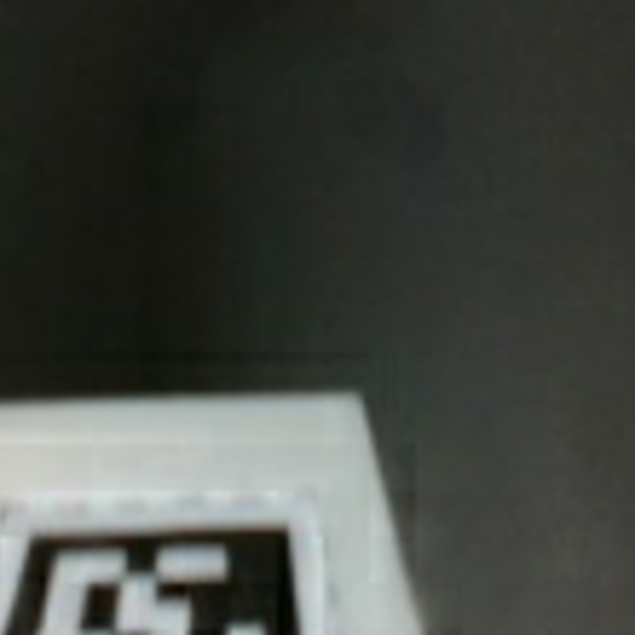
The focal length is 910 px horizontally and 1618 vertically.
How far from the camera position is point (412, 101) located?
12.8 cm

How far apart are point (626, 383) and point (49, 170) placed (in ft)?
0.283

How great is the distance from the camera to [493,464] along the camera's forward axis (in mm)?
141

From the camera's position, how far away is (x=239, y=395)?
0.136m

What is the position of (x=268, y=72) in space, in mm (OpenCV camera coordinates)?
(-7, -19, 126)

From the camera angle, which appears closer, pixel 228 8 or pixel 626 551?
pixel 228 8

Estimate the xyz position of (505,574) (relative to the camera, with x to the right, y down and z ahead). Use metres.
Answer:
(0.029, 0.022, 0.145)

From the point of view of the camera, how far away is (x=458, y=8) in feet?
0.415

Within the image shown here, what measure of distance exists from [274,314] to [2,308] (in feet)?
0.130

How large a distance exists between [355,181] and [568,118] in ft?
0.098

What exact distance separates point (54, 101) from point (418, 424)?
0.060 metres

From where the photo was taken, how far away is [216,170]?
12.8 cm

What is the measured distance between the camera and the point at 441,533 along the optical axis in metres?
0.142

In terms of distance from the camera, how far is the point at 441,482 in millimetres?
141

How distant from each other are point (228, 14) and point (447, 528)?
56 millimetres

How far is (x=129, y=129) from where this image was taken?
0.126 meters

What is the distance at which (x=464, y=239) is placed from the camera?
13.3 cm

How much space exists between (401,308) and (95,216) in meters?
0.045

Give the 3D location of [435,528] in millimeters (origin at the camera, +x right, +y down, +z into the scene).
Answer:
(18, 18, 142)
